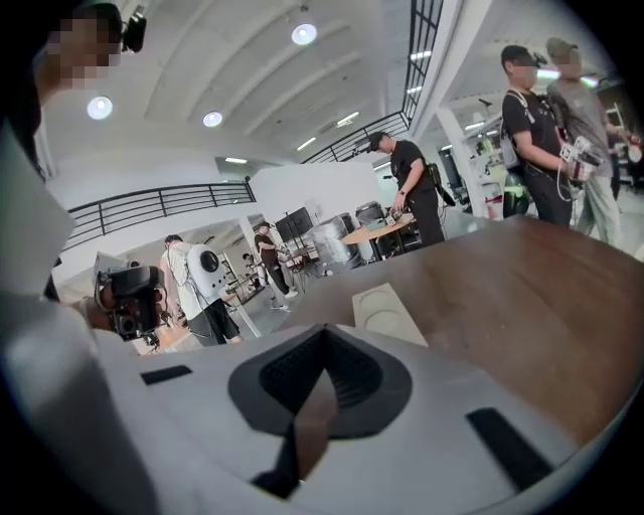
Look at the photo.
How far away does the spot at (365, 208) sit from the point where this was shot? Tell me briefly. 301 centimeters or so.
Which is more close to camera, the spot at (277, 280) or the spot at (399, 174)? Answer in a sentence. It's the spot at (399, 174).
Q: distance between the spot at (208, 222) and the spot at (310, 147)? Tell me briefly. 615 centimeters
